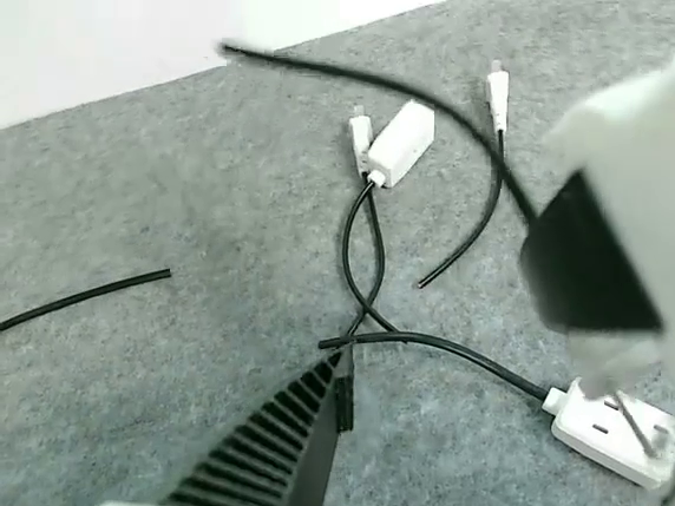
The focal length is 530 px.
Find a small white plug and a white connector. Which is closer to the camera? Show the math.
Small white plug: at (497, 83), depth ≈ 35.0 cm
White connector: at (594, 427), depth ≈ 23.1 cm
Comparison: 23.1 < 35.0
Answer: white connector
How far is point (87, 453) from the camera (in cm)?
28.3
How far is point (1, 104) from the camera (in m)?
0.430
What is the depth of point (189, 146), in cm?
39.3
